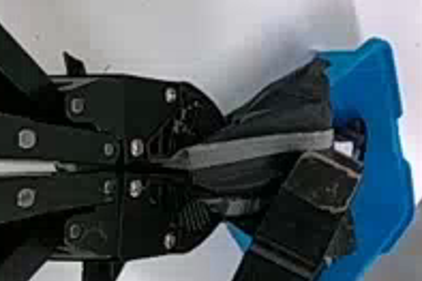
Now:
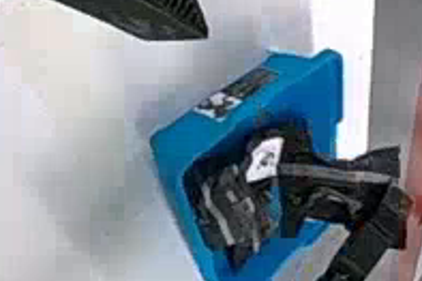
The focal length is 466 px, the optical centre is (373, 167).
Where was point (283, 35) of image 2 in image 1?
[326, 33]
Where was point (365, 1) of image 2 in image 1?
out of view
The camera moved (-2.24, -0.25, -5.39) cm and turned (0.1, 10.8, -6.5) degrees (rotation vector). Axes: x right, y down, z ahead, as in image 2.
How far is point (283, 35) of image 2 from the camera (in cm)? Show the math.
In image 1: (326, 33)
Lens distortion: small
Corrected for the turn = (326, 33) rotated by (-0.1, -10.8, 6.5) degrees = (251, 20)
Disparity in x = 251 - 283 = -32 px
Pixels from centre = 251 - 373 = -122 px
Depth = (focal length × move right - pixels from centre × move ahead) / disparity = (466 × (-2.24) - (-122) × (-5.39)) / (-32) = (-1043.84 - 657.58) / (-32) = -1701.42 / (-32) = 53.2 cm
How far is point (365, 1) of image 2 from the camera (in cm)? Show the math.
In image 1: out of view, so can't triangulate
Depth by eye ≈ 64.8 cm
